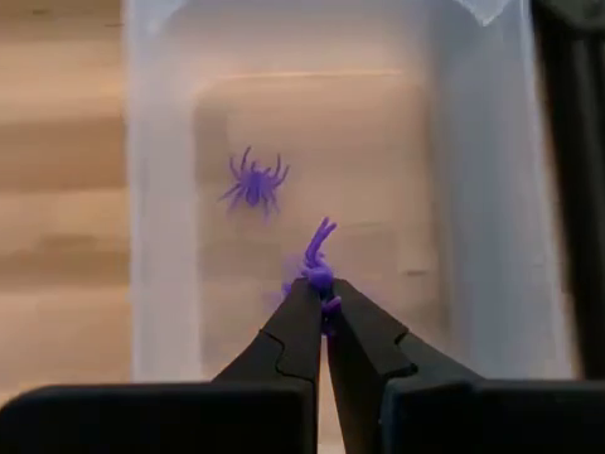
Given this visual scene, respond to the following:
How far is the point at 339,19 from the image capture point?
7.70 inches

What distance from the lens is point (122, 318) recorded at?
0.579ft

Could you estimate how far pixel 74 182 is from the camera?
181 millimetres

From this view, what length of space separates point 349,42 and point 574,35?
9.9cm

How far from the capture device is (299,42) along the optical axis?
0.19 m

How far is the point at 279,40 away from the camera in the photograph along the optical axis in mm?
194

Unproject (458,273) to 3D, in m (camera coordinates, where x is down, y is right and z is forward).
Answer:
(0.021, 0.070, 0.187)

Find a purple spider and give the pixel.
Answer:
(315,259)

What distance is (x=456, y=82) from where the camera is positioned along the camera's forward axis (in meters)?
0.19

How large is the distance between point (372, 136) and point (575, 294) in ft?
0.38

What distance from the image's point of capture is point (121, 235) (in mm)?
180

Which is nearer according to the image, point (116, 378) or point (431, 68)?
point (116, 378)

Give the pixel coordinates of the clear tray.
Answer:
(165,202)

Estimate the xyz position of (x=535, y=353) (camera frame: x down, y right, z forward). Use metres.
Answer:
(0.056, 0.103, 0.184)

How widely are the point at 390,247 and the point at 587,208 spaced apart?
87 millimetres

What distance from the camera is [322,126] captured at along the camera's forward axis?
0.19 metres

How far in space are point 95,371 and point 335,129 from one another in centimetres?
15.2
